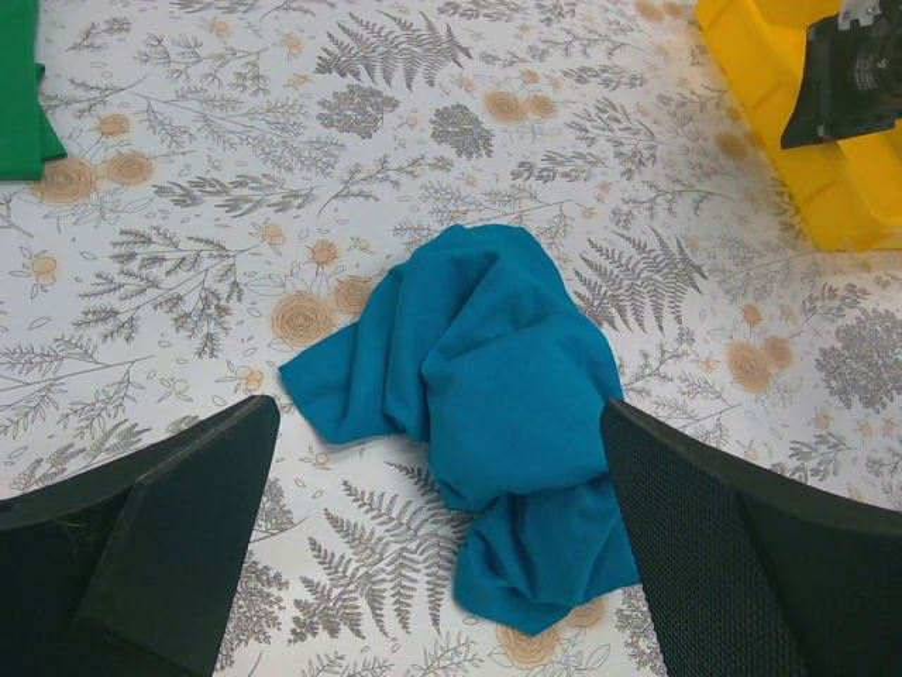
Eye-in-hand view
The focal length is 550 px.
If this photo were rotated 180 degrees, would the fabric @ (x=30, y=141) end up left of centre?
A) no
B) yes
A)
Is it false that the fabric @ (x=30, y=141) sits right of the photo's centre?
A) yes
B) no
A)
